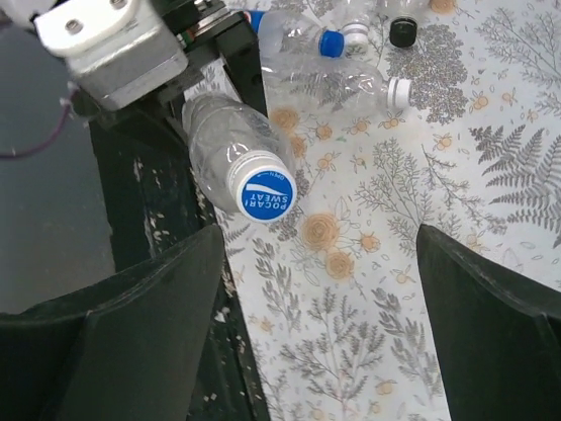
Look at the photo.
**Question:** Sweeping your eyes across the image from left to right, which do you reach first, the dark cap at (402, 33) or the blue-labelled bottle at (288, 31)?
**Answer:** the blue-labelled bottle

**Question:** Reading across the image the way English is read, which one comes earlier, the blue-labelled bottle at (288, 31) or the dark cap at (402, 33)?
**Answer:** the blue-labelled bottle

